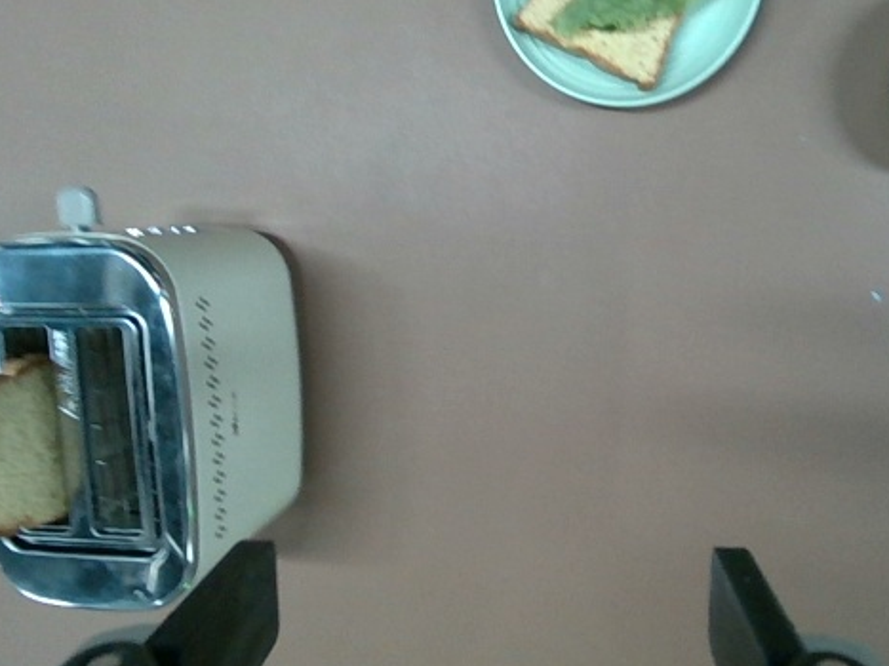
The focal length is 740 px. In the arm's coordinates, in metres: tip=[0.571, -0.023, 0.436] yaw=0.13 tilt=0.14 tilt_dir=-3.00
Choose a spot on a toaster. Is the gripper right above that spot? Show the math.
Toaster: at (164, 328)
Going straight down, the gripper lands at: (604, 336)
Gap right in the picture ≈ -0.266 m
Gap up in the picture ≈ 0.029 m
Picture right, in the arm's axes = (cos(yaw), sin(yaw)) = (cos(0.13), sin(0.13)) = (0.992, 0.130)
Picture up, in the arm's axes = (-sin(yaw), cos(yaw)) = (-0.130, 0.992)
Move = gap right * picture right + gap up * picture up = -0.266 * (0.992, 0.130) + 0.029 * (-0.130, 0.992) = (-0.268, -0.006) m
Target = tip + move = (0.571, -0.023) + (-0.268, -0.006) = (0.303, -0.029) m
Length of the move = sqrt((-0.268)^2 + (-0.006)^2) = 0.268 m
Lined up (within 0.02 m)? 0.268 >= 0.02, so no
